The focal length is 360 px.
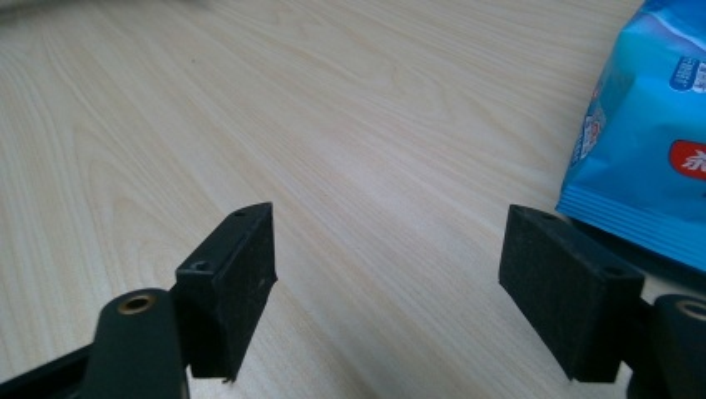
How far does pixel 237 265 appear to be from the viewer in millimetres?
72

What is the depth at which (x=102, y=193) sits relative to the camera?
0.193 metres

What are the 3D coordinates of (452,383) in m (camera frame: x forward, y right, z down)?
(0.121, 0.034, 0.062)

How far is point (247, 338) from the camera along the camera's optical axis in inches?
3.10

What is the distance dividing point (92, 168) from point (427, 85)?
0.204 m

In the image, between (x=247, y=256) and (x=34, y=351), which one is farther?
(x=34, y=351)

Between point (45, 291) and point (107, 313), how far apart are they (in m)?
0.137

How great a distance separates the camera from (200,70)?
263 millimetres

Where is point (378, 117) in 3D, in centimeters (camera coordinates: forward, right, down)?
(21.2, 1.5, -4.8)

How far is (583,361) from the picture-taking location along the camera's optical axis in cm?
6.9

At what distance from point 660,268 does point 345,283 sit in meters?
0.123

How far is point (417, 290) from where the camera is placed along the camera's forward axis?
144 mm

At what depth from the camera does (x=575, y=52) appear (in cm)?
23.5

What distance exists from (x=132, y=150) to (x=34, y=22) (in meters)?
0.261

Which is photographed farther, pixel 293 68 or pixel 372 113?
pixel 293 68

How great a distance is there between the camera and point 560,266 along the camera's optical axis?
7.6 cm

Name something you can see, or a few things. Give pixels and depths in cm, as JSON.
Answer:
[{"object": "wipes pack", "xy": [650, 142], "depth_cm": 11.8}]

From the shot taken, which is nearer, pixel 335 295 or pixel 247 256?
pixel 247 256
